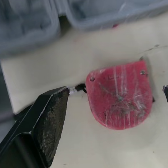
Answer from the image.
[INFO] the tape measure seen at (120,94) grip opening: 0.052 m
